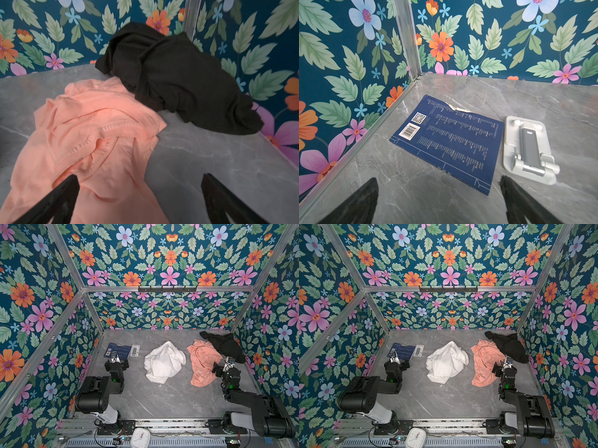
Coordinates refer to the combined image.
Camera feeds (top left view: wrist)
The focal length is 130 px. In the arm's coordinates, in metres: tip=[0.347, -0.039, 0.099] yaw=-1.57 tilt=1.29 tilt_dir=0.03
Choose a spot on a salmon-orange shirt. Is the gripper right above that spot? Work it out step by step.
Salmon-orange shirt: at (97, 135)
Going straight down, the gripper lands at: (143, 201)
Error right in the image ≈ -0.069 m
Error up in the image ≈ 0.081 m
Image right, in the arm's axes = (cos(yaw), sin(yaw)) = (cos(-1.57), sin(-1.57)) = (0.001, -1.000)
Image up, in the arm's axes = (-sin(yaw), cos(yaw)) = (1.000, 0.001)
Move = error right · image right + error up · image up = -0.069 · (0.001, -1.000) + 0.081 · (1.000, 0.001) = (0.081, 0.069) m
Goal = tip + move = (0.347, -0.039) + (0.081, 0.069) = (0.428, 0.030) m
Distance to move = √(0.081² + 0.069²) = 0.106 m
Lined up (within 0.02 m)? 0.106 ≥ 0.02, so no
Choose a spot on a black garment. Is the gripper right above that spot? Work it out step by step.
Black garment: at (175, 77)
Going straight down, the gripper lands at: (143, 201)
Error right in the image ≈ 0.054 m
Error up in the image ≈ 0.127 m
Image right, in the arm's axes = (cos(yaw), sin(yaw)) = (cos(-1.57), sin(-1.57)) = (0.001, -1.000)
Image up, in the arm's axes = (-sin(yaw), cos(yaw)) = (1.000, 0.001)
Move = error right · image right + error up · image up = 0.054 · (0.001, -1.000) + 0.127 · (1.000, 0.001) = (0.127, -0.054) m
Goal = tip + move = (0.347, -0.039) + (0.127, -0.054) = (0.474, -0.093) m
Distance to move = √(0.127² + (-0.054)²) = 0.138 m
Lined up (within 0.02 m)? 0.138 ≥ 0.02, so no
